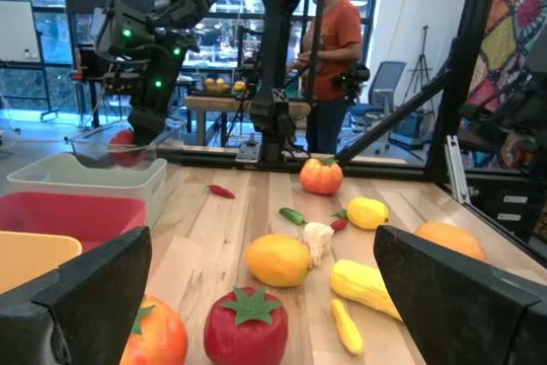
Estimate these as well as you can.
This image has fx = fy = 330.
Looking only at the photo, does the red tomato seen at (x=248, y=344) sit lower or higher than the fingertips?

lower

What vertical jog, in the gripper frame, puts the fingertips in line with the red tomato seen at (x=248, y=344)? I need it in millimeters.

down: 128

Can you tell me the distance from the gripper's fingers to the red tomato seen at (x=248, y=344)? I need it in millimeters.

152

